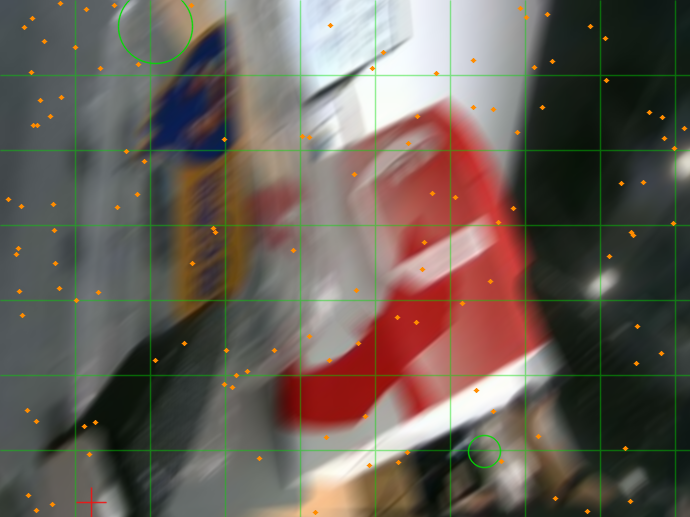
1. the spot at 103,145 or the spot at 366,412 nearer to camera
The spot at 103,145.
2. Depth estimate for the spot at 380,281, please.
37.8 centimeters.
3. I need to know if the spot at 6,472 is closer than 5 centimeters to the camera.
No.
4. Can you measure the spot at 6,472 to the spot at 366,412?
28.3 centimeters.
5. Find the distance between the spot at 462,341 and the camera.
35.1 centimeters.
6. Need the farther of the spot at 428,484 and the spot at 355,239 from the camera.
The spot at 428,484.
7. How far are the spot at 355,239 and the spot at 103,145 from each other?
25.1 centimeters.
